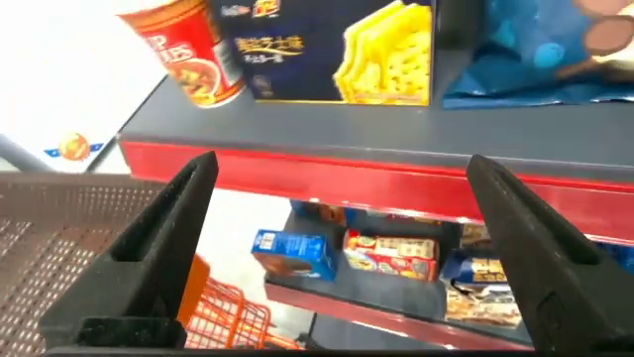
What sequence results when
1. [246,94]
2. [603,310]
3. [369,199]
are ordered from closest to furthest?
[603,310] < [369,199] < [246,94]

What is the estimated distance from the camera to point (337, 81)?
0.875ft

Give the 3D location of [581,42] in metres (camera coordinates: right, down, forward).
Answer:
(0.152, -0.080, 0.190)

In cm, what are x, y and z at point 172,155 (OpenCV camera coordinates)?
(-14.1, -2.4, 31.5)

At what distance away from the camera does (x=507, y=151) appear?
0.215 m

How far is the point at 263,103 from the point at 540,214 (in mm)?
260

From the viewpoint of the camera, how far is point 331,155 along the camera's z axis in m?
0.258

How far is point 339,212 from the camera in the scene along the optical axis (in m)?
0.658

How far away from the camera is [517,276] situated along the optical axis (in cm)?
9.4

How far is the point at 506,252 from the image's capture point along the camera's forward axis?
10.0 centimetres

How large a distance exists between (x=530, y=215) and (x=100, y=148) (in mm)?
2095

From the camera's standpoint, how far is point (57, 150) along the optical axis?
5.412 feet

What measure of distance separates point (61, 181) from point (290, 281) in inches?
15.98

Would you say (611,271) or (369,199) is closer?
(611,271)

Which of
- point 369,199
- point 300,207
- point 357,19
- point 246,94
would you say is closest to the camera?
point 357,19

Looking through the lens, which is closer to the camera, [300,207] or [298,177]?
[298,177]

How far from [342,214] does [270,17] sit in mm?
463

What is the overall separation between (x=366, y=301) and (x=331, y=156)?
0.415 meters

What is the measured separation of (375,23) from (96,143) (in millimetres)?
1963

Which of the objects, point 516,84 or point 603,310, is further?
point 516,84

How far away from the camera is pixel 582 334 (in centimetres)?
7.1

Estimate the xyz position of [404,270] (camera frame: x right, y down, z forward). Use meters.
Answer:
(0.149, 0.157, 0.569)

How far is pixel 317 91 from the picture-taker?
28.2 centimetres
